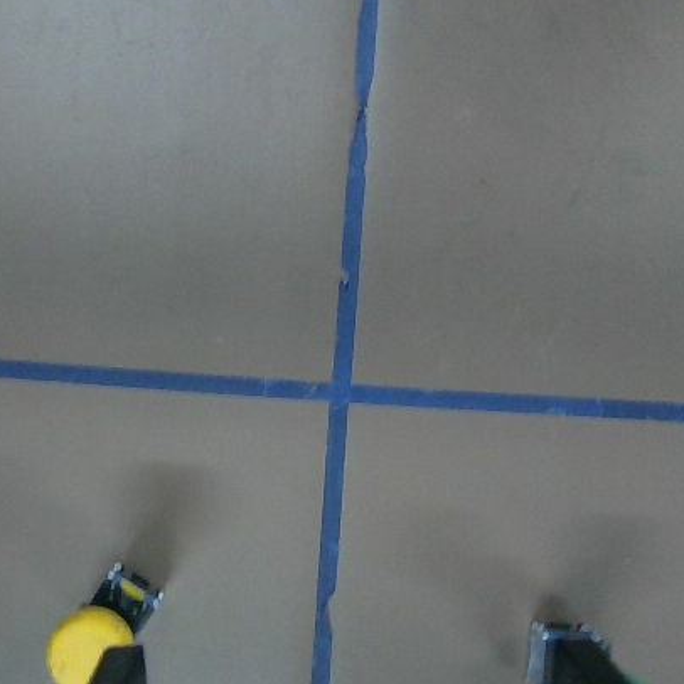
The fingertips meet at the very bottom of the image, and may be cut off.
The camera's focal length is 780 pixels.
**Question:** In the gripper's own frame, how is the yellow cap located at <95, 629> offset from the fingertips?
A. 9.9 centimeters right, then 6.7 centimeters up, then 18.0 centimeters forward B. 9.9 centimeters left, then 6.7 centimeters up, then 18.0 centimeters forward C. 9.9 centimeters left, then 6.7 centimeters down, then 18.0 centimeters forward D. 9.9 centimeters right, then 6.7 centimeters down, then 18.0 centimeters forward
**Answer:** C

